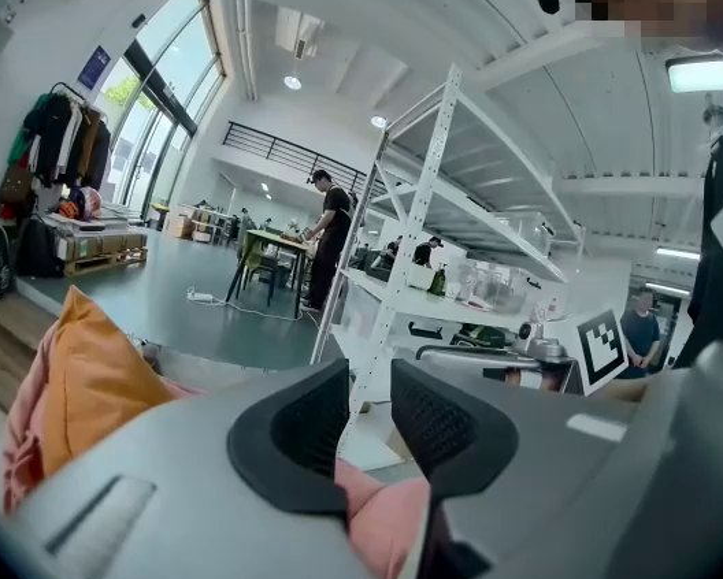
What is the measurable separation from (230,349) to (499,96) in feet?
9.602

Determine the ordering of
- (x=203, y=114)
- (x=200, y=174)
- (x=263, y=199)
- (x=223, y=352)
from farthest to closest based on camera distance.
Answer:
(x=263, y=199), (x=200, y=174), (x=203, y=114), (x=223, y=352)

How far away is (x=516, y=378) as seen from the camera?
151 millimetres

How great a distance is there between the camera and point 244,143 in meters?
4.883

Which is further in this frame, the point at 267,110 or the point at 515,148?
the point at 267,110

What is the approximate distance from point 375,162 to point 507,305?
1.145m

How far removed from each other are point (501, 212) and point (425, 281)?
2.762ft

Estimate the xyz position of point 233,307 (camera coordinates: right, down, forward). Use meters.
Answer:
(-1.211, 0.192, 1.810)

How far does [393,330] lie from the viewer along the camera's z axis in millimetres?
834

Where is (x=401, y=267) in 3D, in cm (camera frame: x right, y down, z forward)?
(12.6, -6.8, 63.5)

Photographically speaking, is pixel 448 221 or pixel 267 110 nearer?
pixel 448 221

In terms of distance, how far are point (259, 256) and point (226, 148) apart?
5.474 meters

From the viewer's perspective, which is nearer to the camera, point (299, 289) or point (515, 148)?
point (515, 148)

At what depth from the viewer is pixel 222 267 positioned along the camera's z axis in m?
2.798

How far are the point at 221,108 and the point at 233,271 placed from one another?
4920 mm

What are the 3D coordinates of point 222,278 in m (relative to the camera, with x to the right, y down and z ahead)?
(-1.781, -0.102, 2.389)

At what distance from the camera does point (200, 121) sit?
3430 mm

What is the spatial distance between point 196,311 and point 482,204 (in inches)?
98.65

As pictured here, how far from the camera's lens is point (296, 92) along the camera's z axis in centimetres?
464.3

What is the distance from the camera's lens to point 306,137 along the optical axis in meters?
5.297

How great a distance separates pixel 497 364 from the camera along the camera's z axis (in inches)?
6.17

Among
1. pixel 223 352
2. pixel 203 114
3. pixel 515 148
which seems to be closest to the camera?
pixel 515 148

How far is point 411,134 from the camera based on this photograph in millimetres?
931
